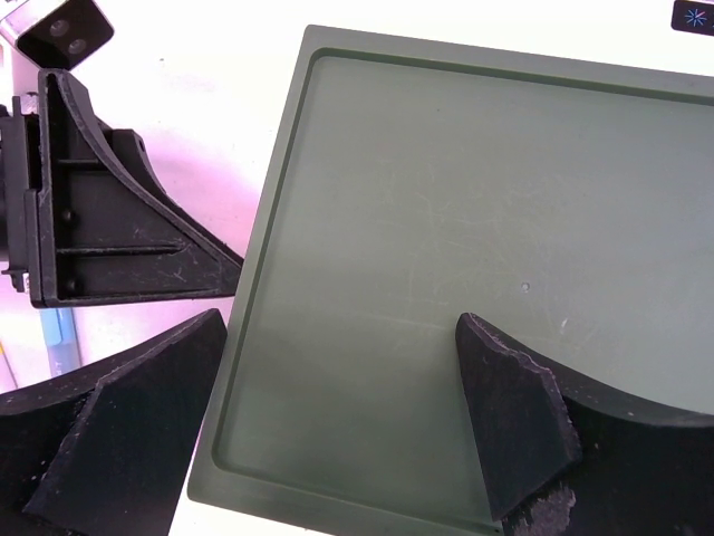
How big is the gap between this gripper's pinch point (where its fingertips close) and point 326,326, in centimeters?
0.6

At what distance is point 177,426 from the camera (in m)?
0.114

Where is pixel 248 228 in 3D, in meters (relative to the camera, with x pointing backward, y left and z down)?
(-0.392, 0.098, -0.042)

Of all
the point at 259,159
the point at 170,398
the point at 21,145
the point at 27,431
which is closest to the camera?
the point at 27,431

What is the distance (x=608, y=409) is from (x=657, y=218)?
11.1cm

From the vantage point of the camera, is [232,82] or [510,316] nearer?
[510,316]

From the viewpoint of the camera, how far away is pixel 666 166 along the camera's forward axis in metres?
0.154

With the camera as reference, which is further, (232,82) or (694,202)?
(232,82)

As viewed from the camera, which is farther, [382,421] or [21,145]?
[21,145]

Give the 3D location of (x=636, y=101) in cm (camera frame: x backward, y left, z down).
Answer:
(-16.0, -10.3, -6.4)

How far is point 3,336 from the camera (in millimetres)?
389

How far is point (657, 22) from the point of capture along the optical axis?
0.407 meters

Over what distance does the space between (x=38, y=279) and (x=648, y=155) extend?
0.793 ft

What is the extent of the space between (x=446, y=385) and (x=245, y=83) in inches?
15.01

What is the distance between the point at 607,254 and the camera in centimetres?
15.0

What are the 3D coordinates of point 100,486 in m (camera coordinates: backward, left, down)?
(-0.080, 0.047, 0.039)

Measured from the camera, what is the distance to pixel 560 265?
15.0 centimetres

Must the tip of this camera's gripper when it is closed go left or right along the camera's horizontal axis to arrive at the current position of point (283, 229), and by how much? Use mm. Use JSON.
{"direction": "left", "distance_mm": 21}

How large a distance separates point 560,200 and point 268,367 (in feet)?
0.390

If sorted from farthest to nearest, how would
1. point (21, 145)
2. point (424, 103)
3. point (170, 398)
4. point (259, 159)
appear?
point (259, 159) → point (21, 145) → point (424, 103) → point (170, 398)

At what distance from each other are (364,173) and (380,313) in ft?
0.172

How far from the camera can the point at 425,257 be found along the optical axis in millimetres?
155

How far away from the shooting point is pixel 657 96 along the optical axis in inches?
6.23

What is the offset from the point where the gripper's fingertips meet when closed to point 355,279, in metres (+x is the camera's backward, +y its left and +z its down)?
(-0.006, -0.006, -0.015)

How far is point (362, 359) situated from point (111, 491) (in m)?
0.084

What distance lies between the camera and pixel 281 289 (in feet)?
0.513

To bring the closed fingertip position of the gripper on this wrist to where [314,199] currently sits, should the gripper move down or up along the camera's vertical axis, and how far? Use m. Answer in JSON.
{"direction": "up", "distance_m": 0.045}
